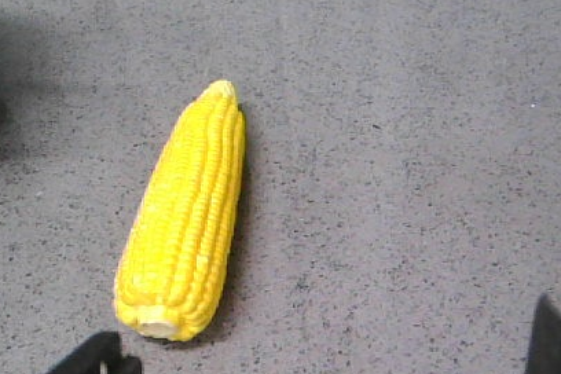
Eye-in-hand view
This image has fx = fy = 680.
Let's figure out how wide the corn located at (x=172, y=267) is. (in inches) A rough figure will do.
approximately 2in
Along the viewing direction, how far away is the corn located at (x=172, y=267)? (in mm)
approximately 314mm
